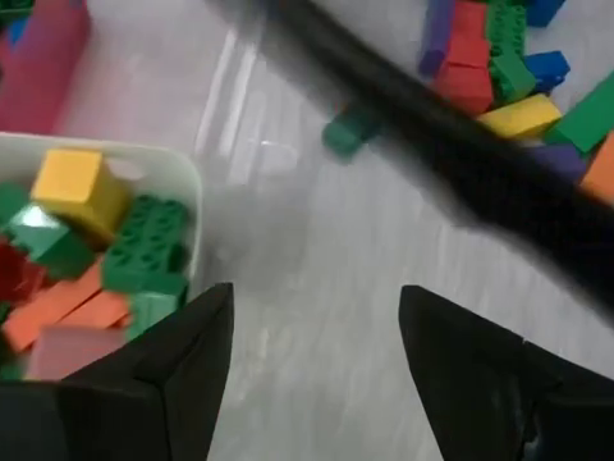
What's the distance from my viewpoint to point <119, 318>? Somewhere near 21.8 centimetres.
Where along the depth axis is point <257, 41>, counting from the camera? 35.5 centimetres or so.
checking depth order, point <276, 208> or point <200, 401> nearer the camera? Point <200, 401>, by the look of it.
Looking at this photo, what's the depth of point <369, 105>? Roughly 33.0 centimetres from the viewpoint.
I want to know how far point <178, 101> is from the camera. The depth is 32.4 centimetres.
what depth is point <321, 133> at Roughly 31.1 centimetres.
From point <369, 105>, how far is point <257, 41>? Best guess: 11.5 centimetres.
